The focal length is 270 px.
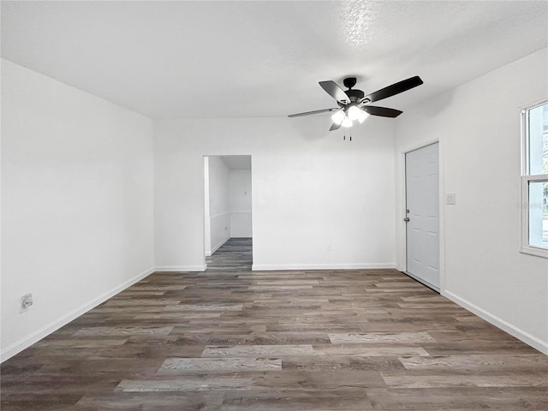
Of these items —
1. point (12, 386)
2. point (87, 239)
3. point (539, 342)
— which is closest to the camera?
point (12, 386)

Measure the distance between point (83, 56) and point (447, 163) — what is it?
400 centimetres

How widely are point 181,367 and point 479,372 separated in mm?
2193

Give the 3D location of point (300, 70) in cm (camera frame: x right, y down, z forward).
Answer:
(27, -136, 272)

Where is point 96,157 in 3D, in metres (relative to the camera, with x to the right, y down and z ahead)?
(-2.19, -0.60, 3.32)

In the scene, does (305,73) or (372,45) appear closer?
(372,45)

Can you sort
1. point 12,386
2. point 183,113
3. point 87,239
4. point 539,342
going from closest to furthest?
point 12,386
point 539,342
point 87,239
point 183,113

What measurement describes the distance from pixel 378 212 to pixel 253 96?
2.82m

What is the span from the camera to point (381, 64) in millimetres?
2584

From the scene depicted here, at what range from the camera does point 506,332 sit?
8.21 ft

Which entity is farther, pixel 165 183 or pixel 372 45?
pixel 165 183

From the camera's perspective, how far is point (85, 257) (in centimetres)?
312

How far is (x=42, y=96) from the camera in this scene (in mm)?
2629

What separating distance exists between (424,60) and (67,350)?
4.12 meters

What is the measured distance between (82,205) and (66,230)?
1.18 feet

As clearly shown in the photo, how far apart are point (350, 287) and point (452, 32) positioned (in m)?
3.01

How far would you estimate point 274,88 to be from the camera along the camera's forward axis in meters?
3.20

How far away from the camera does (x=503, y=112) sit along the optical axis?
8.40 ft

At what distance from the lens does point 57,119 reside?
110 inches

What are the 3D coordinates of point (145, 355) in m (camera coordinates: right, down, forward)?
(-1.05, 1.23, 2.21)

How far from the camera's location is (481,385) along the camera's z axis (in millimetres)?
1823

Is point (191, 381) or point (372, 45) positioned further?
point (372, 45)

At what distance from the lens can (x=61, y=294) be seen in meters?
2.78
